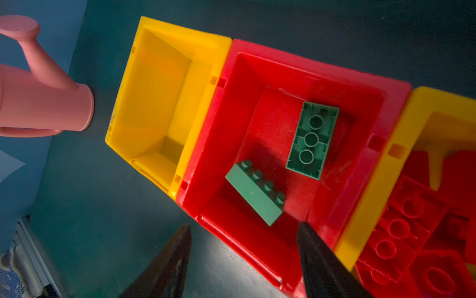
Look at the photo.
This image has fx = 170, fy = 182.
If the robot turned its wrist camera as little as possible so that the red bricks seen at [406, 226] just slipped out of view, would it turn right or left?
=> left
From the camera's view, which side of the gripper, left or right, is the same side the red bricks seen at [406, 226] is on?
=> right
